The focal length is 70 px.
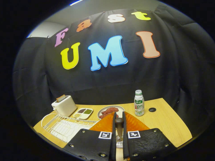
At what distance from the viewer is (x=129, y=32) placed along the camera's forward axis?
48.1 cm

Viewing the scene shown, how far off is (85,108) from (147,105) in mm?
527

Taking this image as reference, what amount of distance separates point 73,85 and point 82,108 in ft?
0.984

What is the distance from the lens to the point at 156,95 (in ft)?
1.744

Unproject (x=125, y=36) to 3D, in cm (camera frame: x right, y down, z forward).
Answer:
(13.1, -42.9, 50.0)

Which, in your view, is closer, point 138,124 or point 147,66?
point 138,124

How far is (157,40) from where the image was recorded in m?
0.425

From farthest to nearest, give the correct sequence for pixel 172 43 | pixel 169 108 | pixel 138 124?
1. pixel 172 43
2. pixel 169 108
3. pixel 138 124

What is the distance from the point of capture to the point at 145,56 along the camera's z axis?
0.489 meters

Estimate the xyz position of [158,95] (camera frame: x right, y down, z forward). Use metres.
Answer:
(0.447, 0.157, 0.528)

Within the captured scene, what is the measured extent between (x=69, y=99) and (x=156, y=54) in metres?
0.878

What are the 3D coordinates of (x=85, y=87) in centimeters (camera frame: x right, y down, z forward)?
(-22.0, 8.0, 71.0)

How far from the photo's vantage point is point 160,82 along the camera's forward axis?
19.79 inches

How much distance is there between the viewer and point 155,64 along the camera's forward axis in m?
0.486

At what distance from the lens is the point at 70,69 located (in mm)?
724

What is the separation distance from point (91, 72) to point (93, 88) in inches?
6.54

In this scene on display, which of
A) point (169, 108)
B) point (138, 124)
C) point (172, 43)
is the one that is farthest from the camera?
point (172, 43)

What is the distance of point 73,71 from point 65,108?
428 mm

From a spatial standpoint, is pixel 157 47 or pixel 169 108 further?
pixel 157 47

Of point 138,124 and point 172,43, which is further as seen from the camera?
point 172,43

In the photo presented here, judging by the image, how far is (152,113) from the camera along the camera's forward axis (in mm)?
351

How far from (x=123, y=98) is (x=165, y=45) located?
26.58 inches

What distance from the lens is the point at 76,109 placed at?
0.646m
